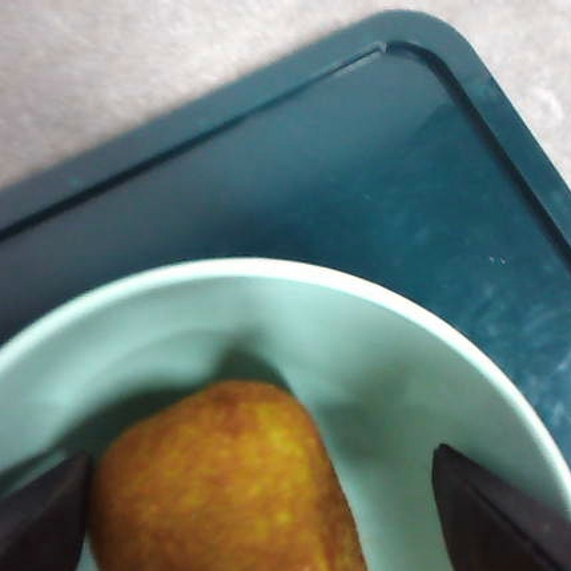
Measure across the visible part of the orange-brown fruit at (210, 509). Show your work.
Physical size ~ 4.9 cm
Edges: (91, 509), (349, 509)
Size in pixels = 349 - 91 = 258 px
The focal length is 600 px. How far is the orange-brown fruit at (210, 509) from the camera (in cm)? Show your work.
Depth = focal length * physical size / size in pixels = 600 * 4.9 / 258 = 11.4 cm
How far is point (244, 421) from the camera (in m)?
0.113
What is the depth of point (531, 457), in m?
0.117
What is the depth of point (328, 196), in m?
0.180
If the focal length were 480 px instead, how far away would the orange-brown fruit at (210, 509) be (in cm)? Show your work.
Depth = focal length * physical size / size in pixels = 480 * 4.9 / 258 = 9.1 cm
